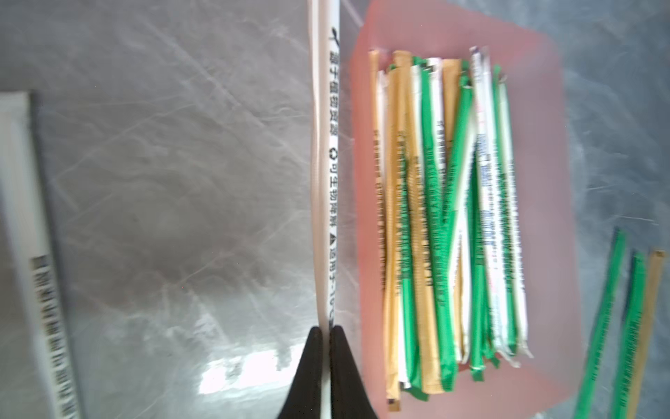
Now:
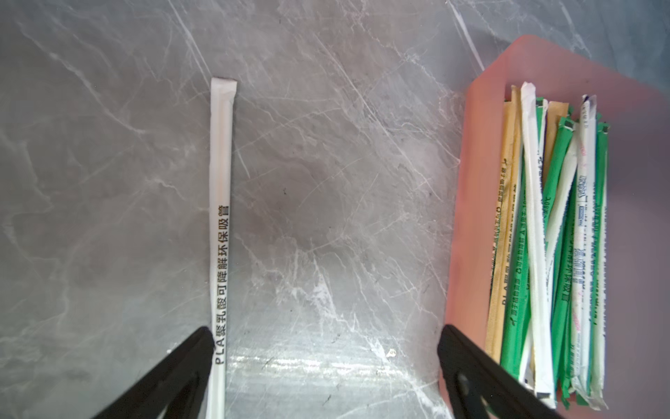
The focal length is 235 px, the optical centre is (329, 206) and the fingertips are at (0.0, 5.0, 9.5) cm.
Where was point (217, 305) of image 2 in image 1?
[55, 380]
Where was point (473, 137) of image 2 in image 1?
[360, 113]
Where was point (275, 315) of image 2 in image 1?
[149, 366]
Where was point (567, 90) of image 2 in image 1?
[456, 44]
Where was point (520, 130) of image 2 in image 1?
[410, 98]
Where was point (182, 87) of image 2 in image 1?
out of view
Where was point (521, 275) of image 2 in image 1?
[441, 251]
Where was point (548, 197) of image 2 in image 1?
[454, 163]
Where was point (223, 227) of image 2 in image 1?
[42, 282]
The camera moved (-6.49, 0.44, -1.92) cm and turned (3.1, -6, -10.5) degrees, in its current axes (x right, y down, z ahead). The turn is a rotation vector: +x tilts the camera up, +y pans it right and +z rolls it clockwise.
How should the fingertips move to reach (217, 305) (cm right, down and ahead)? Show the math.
Same point in image 1: (55, 380)
Lens distortion: small
Corrected for the turn = (55, 380) rotated by (-3.1, 6, 10.5) degrees = (74, 332)
Parallax in x = 74 - 217 = -143 px
Pixels from centre = 74 - 329 = -255 px
Depth = (focal length × move right - pixels from centre × move ahead) / parallax = (235 × (-6.49) - (-255) × (-1.92)) / (-143) = (-1525.15 - 489.6) / (-143) = -2014.75 / (-143) = 14.1 cm
Right of the camera ≈ -6.7 cm
Down from the camera ≈ 5.6 cm
From the fingertips = (right, down, depth) - fingertips = (-6.7, 5.6, 14.1) - (0.0, 5.0, 9.5) = (-6.7, 0.6, 4.6) cm
Between the fingers? no
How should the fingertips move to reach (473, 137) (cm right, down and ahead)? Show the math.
Same point in image 1: (360, 113)
Lens distortion: small
Corrected for the turn = (360, 113) rotated by (-3.1, 6, 10.5) degrees = (400, 135)
Parallax in x = 400 - 473 = -73 px
Pixels from centre = 400 - 329 = 71 px
Depth = (focal length × move right - pixels from centre × move ahead) / parallax = (235 × (-6.49) - 71 × (-1.92)) / (-73) = (-1525.15 - (-136.32)) / (-73) = -1388.83 / (-73) = 19.0 cm
Right of the camera ≈ 11.7 cm
Down from the camera ≈ -5.2 cm
From the fingertips = (right, down, depth) - fingertips = (11.7, -5.2, 19.0) - (0.0, 5.0, 9.5) = (11.7, -10.2, 9.5) cm
Between the fingers? no
